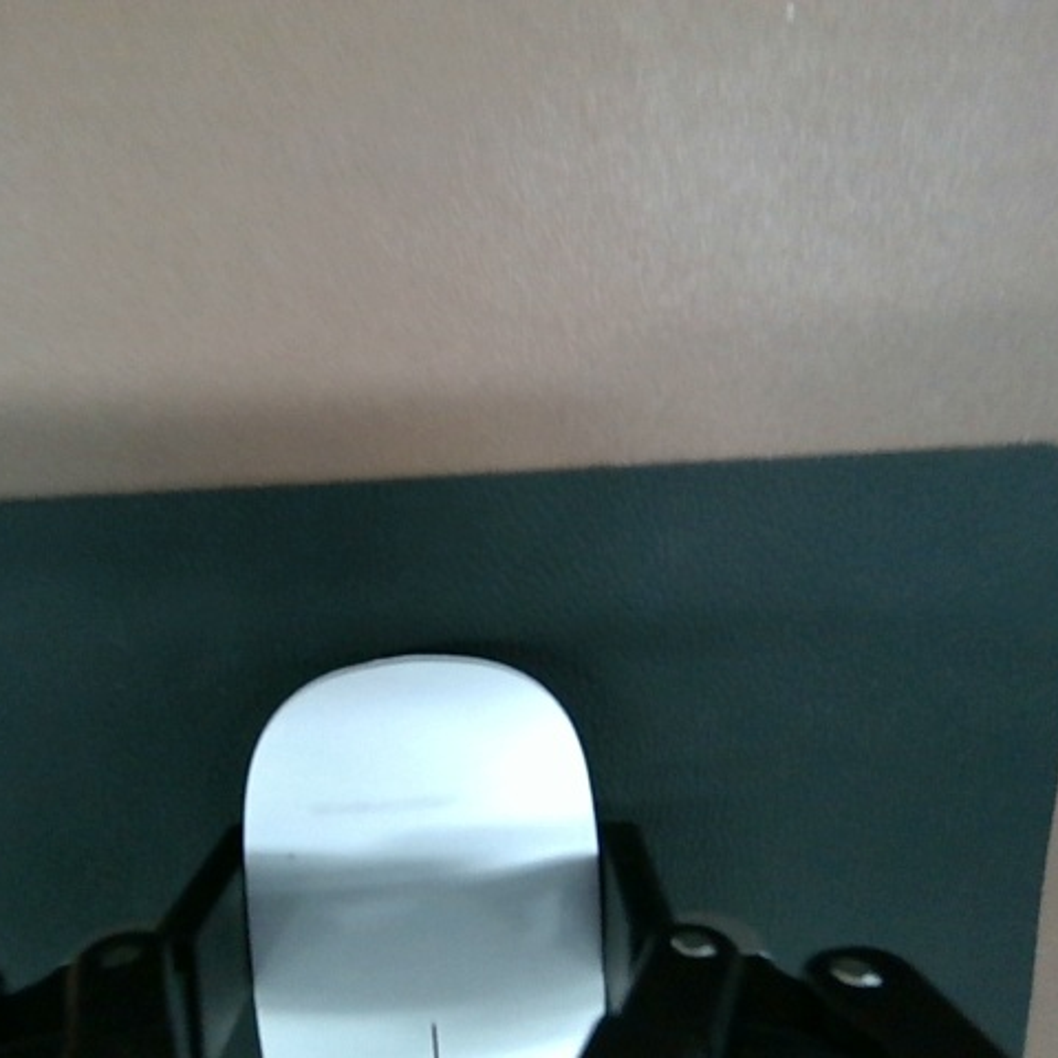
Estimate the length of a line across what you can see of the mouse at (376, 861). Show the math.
Real size ≈ 5.9 cm
Endpoints: (245, 868), (600, 851)
Size in the image = √((600 − 245)² + (868 − 851)²) = 355 px
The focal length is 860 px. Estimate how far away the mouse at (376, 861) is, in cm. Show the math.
Depth = focal length × real size / size in the image = 860 × 5.9 / 355 = 14.3 cm
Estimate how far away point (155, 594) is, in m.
0.147
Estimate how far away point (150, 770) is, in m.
0.154
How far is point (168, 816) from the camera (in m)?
0.157
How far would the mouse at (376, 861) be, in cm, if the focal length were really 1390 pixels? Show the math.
Depth = focal length × real size / size in the image = 1390 × 5.9 / 355 = 23.1 cm
